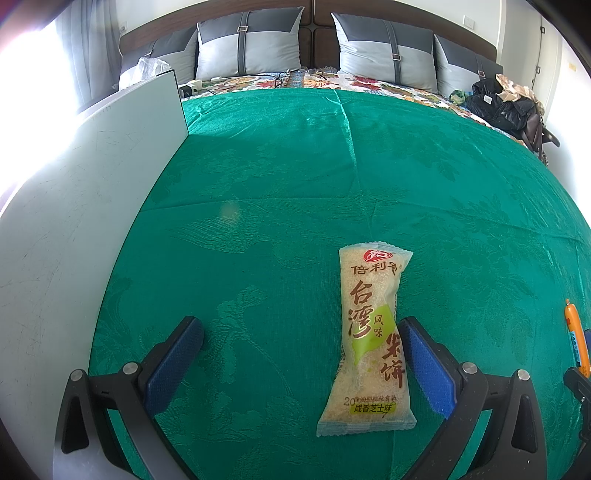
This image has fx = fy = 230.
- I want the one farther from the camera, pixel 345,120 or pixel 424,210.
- pixel 345,120
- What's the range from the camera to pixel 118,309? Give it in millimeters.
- approximately 112mm
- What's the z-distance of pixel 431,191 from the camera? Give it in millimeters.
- approximately 178mm
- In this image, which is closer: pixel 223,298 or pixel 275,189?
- pixel 223,298
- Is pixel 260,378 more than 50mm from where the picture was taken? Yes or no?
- yes
